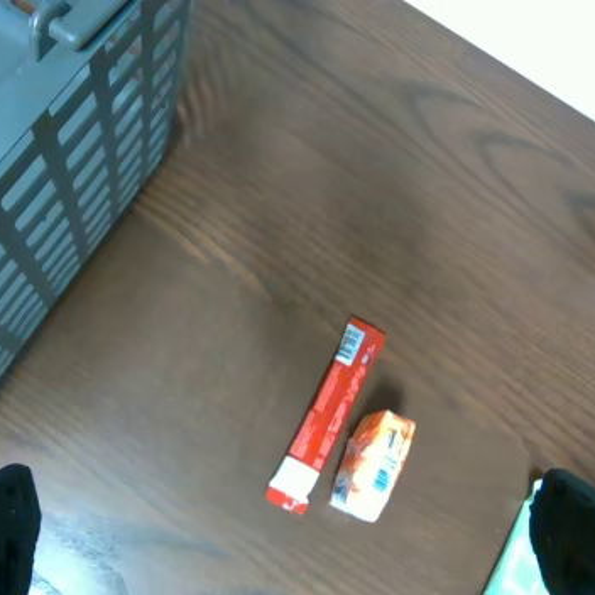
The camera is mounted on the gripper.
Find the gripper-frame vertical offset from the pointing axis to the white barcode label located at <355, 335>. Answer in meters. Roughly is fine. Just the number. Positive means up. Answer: -0.15
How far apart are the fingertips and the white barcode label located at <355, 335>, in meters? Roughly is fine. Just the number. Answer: 0.35
